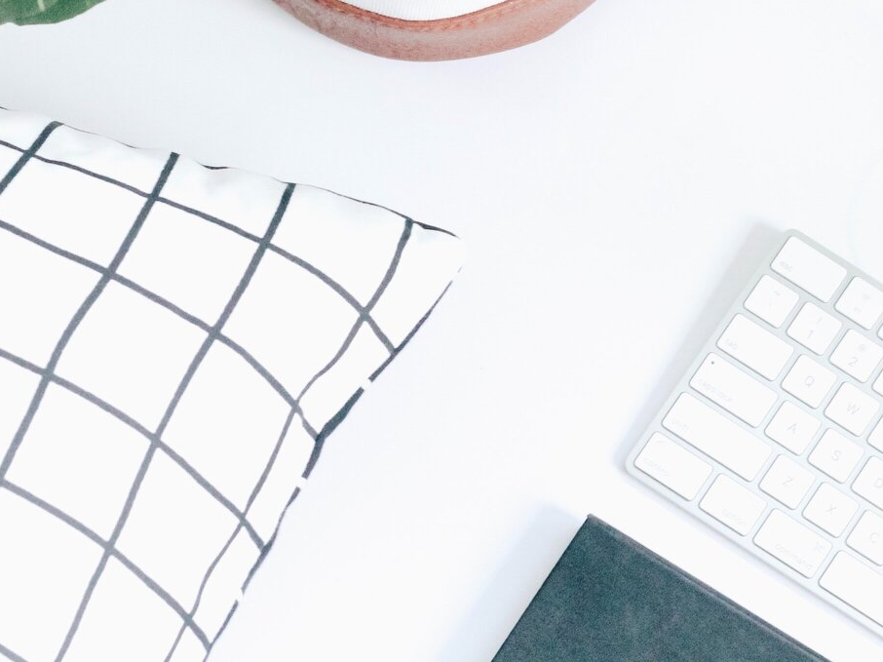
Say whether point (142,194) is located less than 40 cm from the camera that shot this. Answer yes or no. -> No.
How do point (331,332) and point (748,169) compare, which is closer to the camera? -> Point (331,332).
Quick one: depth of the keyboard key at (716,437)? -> 82.4 cm.
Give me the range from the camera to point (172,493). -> 72.2 cm.
